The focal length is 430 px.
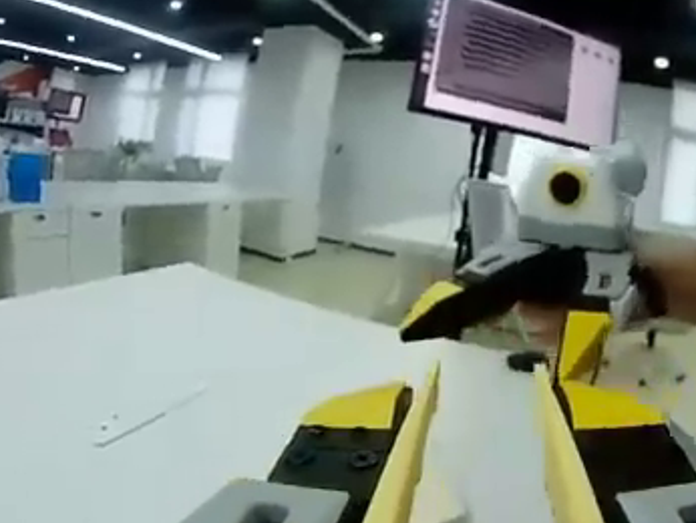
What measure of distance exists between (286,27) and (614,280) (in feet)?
16.751

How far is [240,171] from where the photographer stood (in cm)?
490.5

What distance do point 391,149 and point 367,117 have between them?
21.39 inches

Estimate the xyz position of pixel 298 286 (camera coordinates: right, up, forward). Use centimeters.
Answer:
(-45.3, -23.0, 385.3)

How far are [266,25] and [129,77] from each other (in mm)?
3187

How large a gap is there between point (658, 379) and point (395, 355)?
2248 mm

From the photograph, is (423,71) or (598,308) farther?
(423,71)

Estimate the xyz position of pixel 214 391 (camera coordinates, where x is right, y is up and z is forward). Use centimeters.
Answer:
(-24.2, -22.2, 69.0)

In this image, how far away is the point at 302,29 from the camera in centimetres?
435.1

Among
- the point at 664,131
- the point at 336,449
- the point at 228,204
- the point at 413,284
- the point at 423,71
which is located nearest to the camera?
the point at 336,449

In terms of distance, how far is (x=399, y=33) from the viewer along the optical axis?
441.5cm

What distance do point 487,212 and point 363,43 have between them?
451.8 centimetres

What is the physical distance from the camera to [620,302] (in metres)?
0.231

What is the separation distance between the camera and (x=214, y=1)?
417.5cm

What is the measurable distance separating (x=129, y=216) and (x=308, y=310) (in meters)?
3.082

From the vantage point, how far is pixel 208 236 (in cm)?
318.2

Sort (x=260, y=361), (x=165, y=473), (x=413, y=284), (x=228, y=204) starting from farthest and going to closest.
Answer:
1. (x=228, y=204)
2. (x=413, y=284)
3. (x=260, y=361)
4. (x=165, y=473)

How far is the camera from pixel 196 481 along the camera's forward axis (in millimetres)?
468

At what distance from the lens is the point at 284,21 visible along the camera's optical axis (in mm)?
4548

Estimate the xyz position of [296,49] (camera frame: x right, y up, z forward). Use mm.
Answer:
(-704, 2326, 4396)

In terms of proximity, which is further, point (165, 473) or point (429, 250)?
point (429, 250)

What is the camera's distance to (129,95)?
6.206 meters

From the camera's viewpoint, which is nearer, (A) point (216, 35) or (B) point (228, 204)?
(B) point (228, 204)
